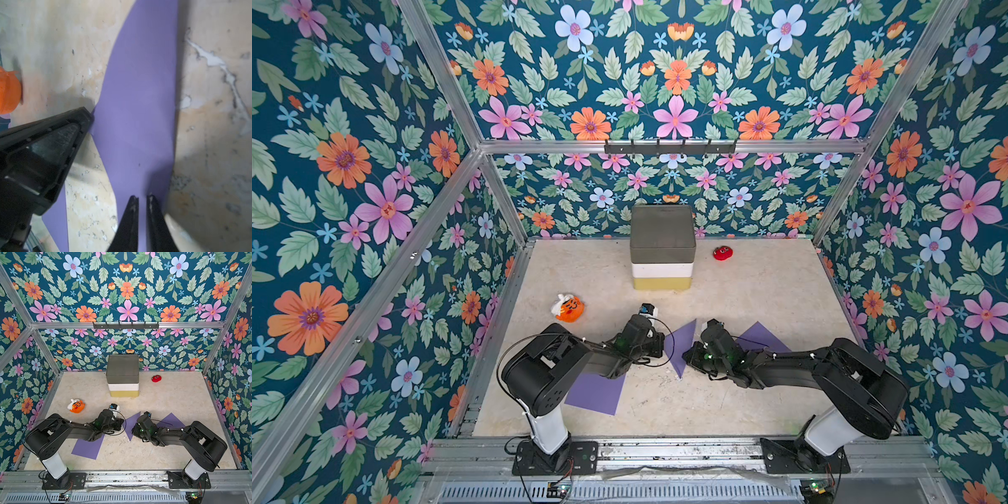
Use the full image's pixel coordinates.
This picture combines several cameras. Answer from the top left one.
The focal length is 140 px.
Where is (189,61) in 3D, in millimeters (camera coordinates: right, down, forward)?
(35, -33, 73)

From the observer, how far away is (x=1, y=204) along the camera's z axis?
0.105 metres

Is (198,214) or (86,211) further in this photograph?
(86,211)

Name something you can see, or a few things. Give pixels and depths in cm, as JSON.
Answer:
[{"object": "paper", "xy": [139, 98], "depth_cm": 9.8}]

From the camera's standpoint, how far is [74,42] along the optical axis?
0.156m

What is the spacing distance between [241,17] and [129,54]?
6.5 centimetres

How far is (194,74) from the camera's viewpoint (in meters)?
0.072

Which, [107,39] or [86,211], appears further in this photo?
[86,211]

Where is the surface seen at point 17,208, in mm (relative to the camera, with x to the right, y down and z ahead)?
(-79, 57, 112)

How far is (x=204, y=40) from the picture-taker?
0.218ft

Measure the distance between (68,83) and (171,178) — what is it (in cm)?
15.4

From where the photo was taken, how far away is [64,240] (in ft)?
0.816

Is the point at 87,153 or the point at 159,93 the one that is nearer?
the point at 159,93

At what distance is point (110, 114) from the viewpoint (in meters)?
0.125

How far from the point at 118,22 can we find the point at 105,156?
0.350ft

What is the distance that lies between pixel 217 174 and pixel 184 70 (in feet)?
0.179

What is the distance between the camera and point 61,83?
0.623 feet

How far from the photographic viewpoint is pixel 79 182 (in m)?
0.184
